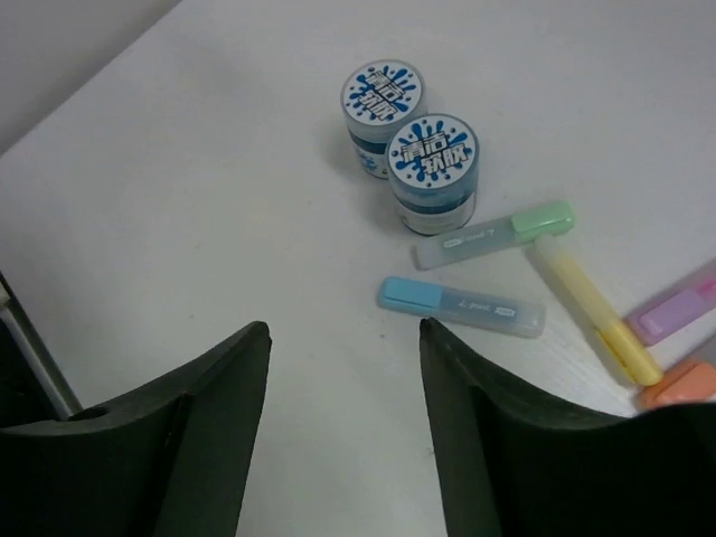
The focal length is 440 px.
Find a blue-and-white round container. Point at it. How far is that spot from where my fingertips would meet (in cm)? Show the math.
Where the fingertips would meet: at (344, 329), depth ~ 14.9 cm
Blue-and-white round container: at (384, 94), depth ~ 32.3 cm
Ahead = object depth - fingertip depth = 32.3 - 14.9 = 17.4 cm
Right of the fingertips ~ 2.3 cm
Down from the fingertips ~ -14.9 cm
Straight-line distance = sqrt(ahead**2 + right**2 + down**2) = sqrt(17.4**2 + 2.3**2 + (-14.9)**2) = 23.0 cm
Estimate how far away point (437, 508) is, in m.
0.286
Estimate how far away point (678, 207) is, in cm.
32.1
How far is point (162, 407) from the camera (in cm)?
7.7
